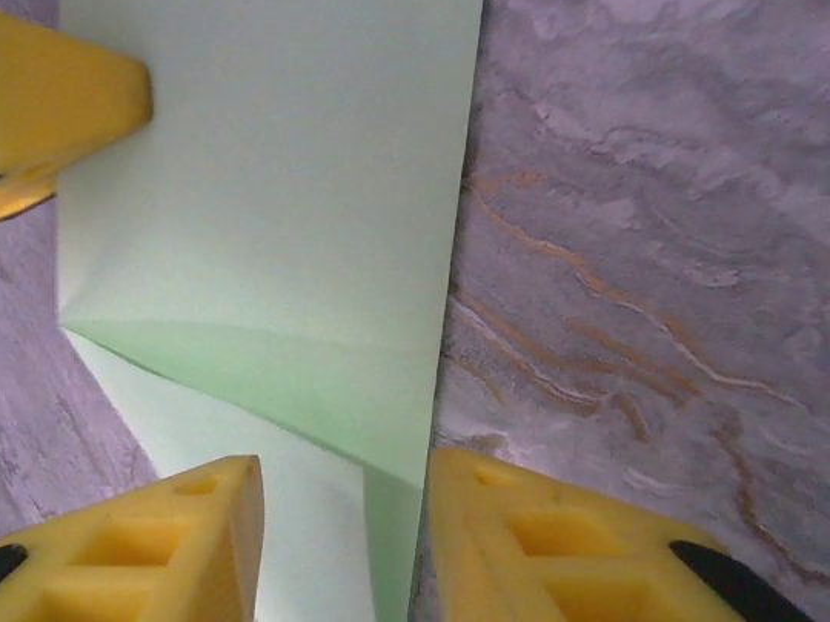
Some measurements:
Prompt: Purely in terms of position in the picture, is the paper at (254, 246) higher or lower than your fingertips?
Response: higher

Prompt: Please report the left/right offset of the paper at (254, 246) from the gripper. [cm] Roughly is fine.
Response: 2 left

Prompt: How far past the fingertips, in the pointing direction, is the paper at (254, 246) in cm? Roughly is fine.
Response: 7

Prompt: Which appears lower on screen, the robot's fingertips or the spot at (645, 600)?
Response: the spot at (645, 600)

